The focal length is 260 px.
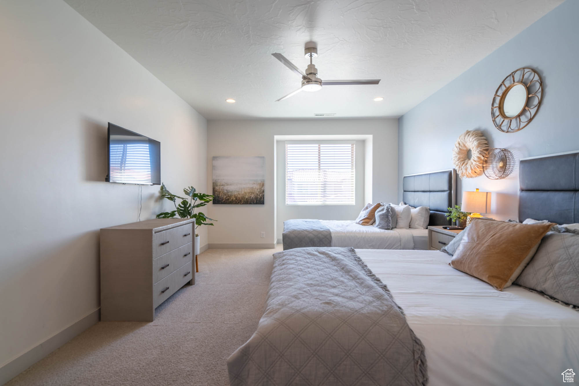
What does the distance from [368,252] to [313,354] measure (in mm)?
1372

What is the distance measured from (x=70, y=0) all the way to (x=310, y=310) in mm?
2783

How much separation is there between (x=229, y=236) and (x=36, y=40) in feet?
13.3

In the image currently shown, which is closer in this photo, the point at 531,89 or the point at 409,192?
the point at 531,89

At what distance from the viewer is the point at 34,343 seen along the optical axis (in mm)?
1795

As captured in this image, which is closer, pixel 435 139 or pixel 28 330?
pixel 28 330

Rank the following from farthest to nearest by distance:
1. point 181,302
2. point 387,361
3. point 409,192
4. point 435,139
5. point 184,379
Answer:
1. point 409,192
2. point 435,139
3. point 181,302
4. point 184,379
5. point 387,361

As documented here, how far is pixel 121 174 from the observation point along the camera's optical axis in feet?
8.28

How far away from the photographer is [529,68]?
231 centimetres

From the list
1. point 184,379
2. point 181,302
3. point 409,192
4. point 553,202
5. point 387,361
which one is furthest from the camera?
point 409,192

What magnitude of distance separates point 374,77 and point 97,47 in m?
2.98

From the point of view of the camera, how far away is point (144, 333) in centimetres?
216

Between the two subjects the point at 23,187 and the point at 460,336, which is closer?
the point at 460,336

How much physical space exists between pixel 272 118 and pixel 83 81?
11.1ft

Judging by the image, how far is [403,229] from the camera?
3.74 meters

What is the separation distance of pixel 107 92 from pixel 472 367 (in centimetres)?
332

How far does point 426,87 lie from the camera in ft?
12.1

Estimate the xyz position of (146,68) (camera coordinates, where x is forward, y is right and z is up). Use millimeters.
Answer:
(3096, -1687, 1469)

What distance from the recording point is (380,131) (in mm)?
5301

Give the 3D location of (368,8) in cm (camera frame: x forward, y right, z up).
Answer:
(208, 62, 146)

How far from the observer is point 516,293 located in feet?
4.83

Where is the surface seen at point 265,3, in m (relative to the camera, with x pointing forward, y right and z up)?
(2.03, -0.18, 1.47)

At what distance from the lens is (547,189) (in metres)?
2.11
